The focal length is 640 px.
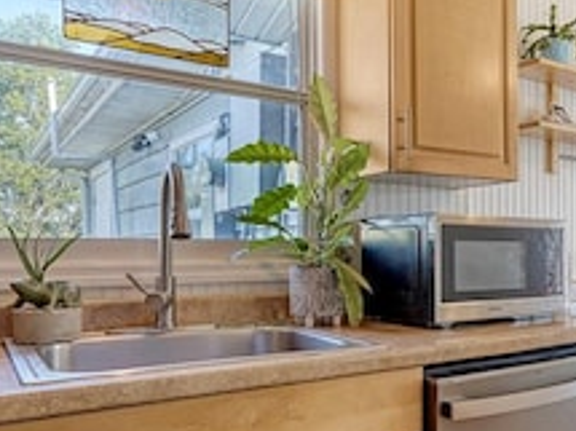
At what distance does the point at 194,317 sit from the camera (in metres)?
1.92

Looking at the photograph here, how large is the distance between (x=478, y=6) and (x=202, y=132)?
3.18ft

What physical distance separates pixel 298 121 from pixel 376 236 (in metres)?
0.48

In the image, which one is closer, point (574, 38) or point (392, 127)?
point (392, 127)

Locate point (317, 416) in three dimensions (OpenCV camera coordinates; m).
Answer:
(0.07, 0.41, 1.31)

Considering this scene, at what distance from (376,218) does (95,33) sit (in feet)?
3.07

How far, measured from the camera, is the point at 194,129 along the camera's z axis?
214cm

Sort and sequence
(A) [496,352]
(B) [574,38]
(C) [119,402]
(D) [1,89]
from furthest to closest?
(B) [574,38] > (D) [1,89] > (A) [496,352] > (C) [119,402]

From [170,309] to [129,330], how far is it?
0.12 metres

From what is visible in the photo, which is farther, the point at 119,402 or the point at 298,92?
the point at 298,92

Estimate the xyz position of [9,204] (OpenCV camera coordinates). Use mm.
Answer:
(-649, -22, 1870)

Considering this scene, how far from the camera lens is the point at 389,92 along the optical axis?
6.29ft

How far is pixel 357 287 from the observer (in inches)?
74.3

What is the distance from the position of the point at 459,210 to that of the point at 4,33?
1510 millimetres

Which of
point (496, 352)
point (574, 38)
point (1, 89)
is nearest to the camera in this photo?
point (496, 352)

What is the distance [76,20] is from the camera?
78.3 inches

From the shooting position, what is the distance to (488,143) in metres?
2.04

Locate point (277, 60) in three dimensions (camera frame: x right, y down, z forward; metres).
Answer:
(0.00, -0.51, 2.24)

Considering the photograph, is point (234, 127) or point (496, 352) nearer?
point (496, 352)

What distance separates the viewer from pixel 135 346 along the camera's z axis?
1753 millimetres

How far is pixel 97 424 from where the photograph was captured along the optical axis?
3.81ft

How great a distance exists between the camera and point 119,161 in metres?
2.03

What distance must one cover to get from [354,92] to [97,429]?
1.31 meters
